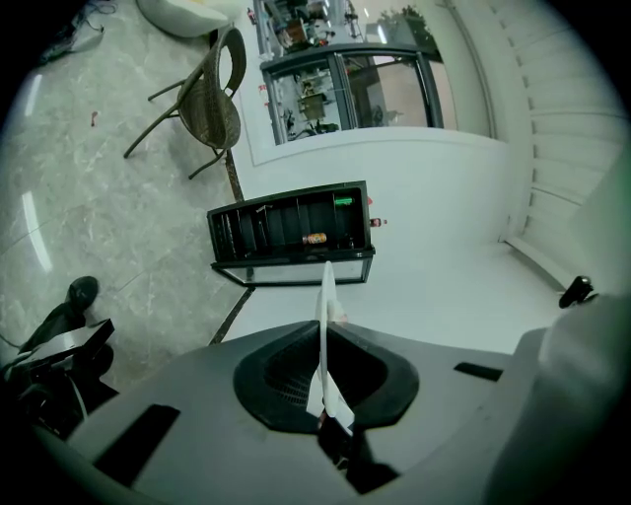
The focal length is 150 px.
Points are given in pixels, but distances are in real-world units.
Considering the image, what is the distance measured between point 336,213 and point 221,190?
93.3 centimetres

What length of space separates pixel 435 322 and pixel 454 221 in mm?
881

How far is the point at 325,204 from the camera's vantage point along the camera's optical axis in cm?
97.9

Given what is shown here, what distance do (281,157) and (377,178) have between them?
0.72 m

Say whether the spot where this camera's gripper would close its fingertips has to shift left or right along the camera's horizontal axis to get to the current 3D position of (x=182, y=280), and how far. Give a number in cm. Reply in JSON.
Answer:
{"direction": "left", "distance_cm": 80.0}

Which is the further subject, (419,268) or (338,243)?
(419,268)

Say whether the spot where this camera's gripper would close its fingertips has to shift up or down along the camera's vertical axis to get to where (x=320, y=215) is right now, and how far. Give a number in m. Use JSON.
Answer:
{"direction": "up", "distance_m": 0.301}

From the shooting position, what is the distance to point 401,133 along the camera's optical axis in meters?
0.80

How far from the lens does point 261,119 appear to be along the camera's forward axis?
37.27 inches

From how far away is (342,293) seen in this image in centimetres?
101.6

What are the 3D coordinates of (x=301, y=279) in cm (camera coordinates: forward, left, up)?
(110.2, 12.4, -21.3)

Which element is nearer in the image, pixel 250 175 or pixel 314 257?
pixel 314 257

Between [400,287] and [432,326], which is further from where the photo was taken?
[400,287]

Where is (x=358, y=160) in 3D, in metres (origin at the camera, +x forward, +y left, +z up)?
(0.937, -0.285, 0.641)

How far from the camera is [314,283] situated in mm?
1103

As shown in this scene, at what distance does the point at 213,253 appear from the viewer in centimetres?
95.1

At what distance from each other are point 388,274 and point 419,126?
3.775 feet

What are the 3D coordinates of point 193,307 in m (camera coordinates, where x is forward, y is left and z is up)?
(0.740, 0.771, -0.349)

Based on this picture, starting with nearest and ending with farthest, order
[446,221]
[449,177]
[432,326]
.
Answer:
[432,326] < [449,177] < [446,221]

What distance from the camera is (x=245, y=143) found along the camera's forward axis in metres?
0.96

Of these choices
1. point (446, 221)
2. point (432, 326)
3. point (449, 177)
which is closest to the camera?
point (432, 326)

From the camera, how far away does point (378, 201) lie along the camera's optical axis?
103.2 cm

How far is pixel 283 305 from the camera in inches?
40.09

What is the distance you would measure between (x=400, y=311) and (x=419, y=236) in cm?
66.6

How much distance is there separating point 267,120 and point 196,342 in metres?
1.78

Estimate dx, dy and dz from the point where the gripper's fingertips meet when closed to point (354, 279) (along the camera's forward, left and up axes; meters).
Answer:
(0.926, -0.253, -0.148)

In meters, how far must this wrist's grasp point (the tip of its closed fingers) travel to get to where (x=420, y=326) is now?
0.85
